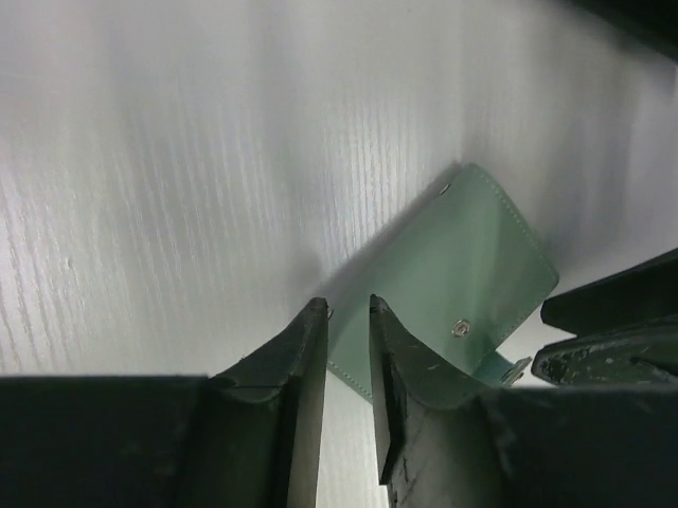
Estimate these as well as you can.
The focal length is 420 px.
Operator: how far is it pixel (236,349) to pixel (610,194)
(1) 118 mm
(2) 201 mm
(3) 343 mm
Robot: (2) 201 mm
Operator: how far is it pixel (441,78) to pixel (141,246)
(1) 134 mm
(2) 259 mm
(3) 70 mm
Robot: (1) 134 mm
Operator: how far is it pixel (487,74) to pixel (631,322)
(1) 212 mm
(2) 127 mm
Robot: (2) 127 mm
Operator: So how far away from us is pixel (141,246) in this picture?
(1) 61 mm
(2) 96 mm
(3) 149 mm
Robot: (3) 149 mm
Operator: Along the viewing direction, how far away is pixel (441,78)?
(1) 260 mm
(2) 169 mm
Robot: (2) 169 mm
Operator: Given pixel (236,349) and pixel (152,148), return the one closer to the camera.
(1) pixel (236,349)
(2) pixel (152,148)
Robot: (2) pixel (152,148)
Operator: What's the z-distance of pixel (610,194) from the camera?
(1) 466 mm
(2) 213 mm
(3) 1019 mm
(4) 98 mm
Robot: (2) 213 mm
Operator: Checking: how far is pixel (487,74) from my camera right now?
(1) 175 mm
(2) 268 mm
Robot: (1) 175 mm
